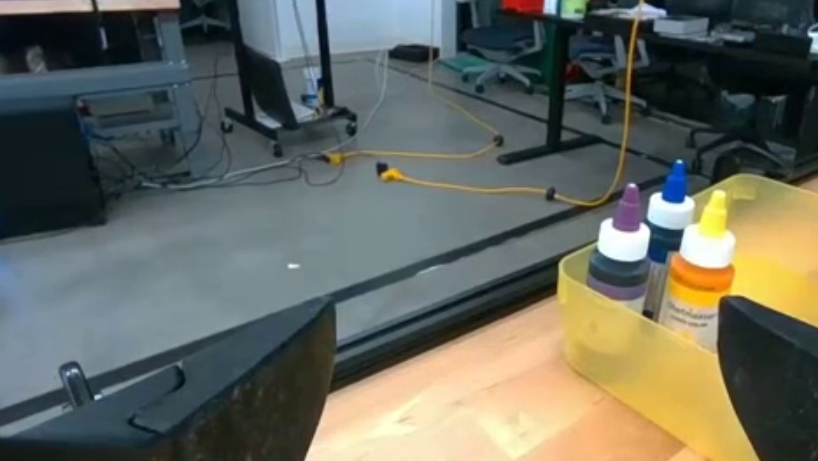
How far to the left or right of where the gripper is pointing is the orange bottle @ (701, 281), in centimeters?

10.8 centimeters to the right.

how far the dark purple bottle @ (622, 262) from gripper fingers
Give it in centimeters.

About 21.3 centimeters.

What's the camera depth reading for the blue bottle @ (669, 225), in centimeters?

About 34.5 centimeters.

